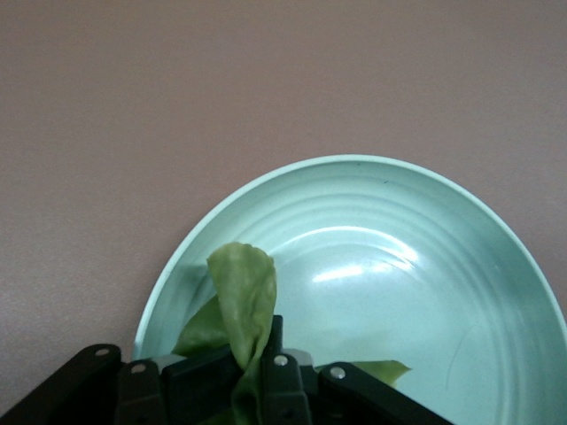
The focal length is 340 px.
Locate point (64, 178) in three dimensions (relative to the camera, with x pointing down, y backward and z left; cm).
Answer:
(-1.8, -16.3, 10.6)

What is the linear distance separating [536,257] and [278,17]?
0.689 feet

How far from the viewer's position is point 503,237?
18.0 centimetres

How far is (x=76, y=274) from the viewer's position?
15.5cm

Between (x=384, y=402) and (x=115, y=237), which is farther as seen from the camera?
(x=115, y=237)

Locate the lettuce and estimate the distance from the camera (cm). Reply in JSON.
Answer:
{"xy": [242, 292], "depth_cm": 12.2}

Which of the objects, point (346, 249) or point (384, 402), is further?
point (346, 249)

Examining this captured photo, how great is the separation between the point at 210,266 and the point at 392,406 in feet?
0.241

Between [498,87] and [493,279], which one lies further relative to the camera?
[498,87]

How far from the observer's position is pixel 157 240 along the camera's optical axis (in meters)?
0.165

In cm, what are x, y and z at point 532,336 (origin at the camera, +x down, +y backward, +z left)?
(5.9, -16.8, -12.1)

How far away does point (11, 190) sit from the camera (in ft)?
0.518

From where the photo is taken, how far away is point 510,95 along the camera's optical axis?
224mm

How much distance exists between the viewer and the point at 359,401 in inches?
3.88

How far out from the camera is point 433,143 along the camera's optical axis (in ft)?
0.673

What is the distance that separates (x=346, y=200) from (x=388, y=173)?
0.025 metres

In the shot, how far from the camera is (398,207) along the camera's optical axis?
17.6 cm

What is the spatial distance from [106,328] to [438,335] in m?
0.159
